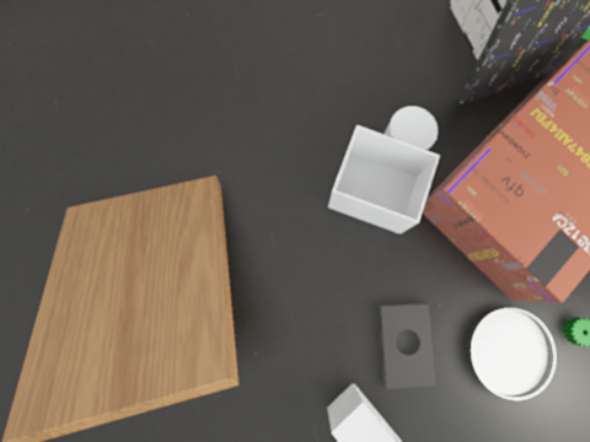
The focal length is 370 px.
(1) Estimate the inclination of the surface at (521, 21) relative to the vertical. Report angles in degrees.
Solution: Roughly 11 deg
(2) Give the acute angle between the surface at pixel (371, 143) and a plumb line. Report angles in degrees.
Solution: Roughly 0 deg
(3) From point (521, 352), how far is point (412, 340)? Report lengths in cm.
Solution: Roughly 12 cm
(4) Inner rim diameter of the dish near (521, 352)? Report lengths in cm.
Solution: Roughly 9 cm
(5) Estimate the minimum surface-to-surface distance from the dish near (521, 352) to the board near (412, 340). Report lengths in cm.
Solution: Roughly 4 cm
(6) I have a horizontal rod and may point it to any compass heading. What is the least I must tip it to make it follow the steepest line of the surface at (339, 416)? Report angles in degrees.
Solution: Roughly 89 deg
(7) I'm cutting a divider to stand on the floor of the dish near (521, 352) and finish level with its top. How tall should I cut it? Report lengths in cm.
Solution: Roughly 1 cm
